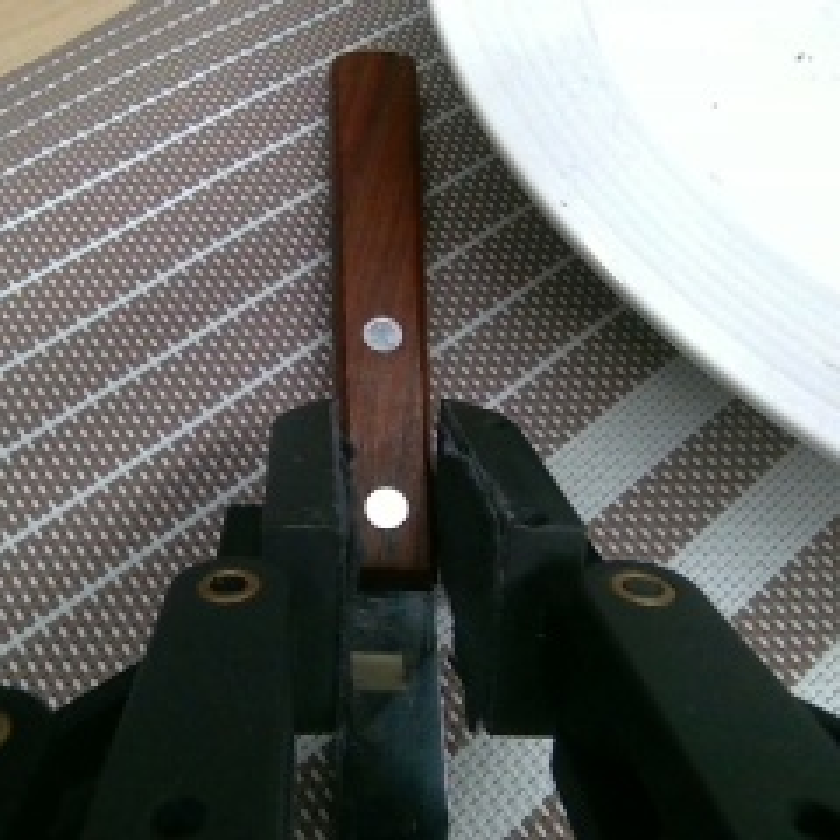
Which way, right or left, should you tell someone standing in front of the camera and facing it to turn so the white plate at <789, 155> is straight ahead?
left
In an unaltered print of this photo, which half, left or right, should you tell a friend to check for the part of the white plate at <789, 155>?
right
